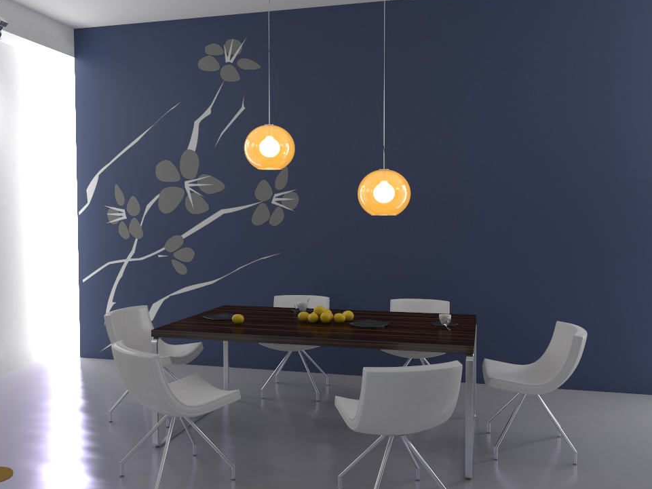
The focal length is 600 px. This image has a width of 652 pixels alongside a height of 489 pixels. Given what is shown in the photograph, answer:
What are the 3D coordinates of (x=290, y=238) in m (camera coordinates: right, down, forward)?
(-0.35, -0.06, 5.86)

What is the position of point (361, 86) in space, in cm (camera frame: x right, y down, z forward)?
(34, -148, 561)

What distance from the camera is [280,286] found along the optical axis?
5903 millimetres

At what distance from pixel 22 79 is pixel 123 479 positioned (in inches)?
173

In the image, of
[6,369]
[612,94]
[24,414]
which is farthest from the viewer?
[6,369]

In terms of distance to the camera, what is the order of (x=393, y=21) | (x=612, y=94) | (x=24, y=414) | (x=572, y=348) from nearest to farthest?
(x=572, y=348)
(x=24, y=414)
(x=612, y=94)
(x=393, y=21)

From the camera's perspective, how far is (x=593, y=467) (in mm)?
3624

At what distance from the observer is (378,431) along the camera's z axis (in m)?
2.97

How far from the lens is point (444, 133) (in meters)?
5.43

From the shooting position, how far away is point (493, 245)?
5.36m

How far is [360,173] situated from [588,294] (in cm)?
229

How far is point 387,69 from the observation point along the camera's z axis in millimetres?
5539

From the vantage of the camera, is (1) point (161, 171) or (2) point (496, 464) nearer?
(2) point (496, 464)

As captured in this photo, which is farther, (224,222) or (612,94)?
(224,222)

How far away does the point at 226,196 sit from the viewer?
601cm

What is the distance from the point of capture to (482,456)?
3.81 m

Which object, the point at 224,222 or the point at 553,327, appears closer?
the point at 553,327

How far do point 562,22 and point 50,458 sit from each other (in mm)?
5146

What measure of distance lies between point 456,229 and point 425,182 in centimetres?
52

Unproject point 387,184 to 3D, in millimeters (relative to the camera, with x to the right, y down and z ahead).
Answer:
(396, -388, 3899)

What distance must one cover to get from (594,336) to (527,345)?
1.85 ft

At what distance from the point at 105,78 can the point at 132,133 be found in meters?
0.66

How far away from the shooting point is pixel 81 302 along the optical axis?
21.3 feet
